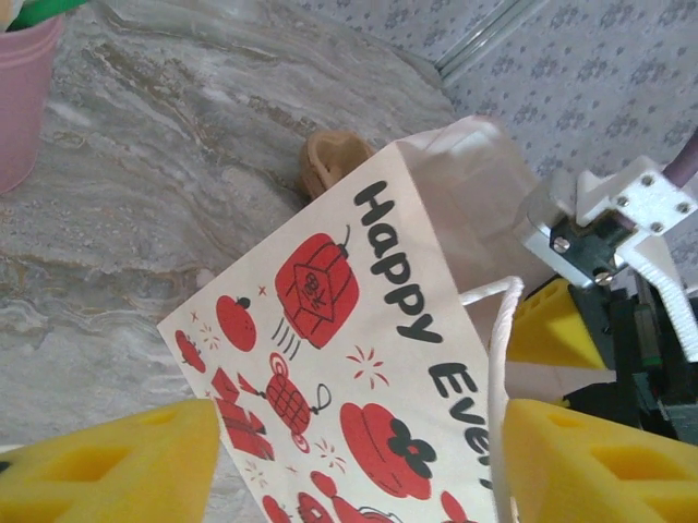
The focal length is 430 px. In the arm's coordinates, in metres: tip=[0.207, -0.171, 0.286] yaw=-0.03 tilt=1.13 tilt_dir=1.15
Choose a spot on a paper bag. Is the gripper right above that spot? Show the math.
Paper bag: at (333, 348)
Going straight down, the gripper lands at: (99, 483)
Error right in the image ≈ 0.058 m
Error up in the image ≈ 0.057 m
Image right, in the arm's axes = (cos(yaw), sin(yaw)) = (cos(-0.03), sin(-0.03)) = (1.000, -0.030)
Image up, in the arm's axes = (-sin(yaw), cos(yaw)) = (0.030, 1.000)
Move = error right * image right + error up * image up = 0.058 * (1.000, -0.030) + 0.057 * (0.030, 1.000) = (0.060, 0.055) m
Goal = tip + move = (0.207, -0.171) + (0.060, 0.055) = (0.267, -0.116) m
Distance to move = sqrt(0.060^2 + 0.055^2) = 0.081 m
Lined up (within 0.02 m)? 0.081 >= 0.02, so no
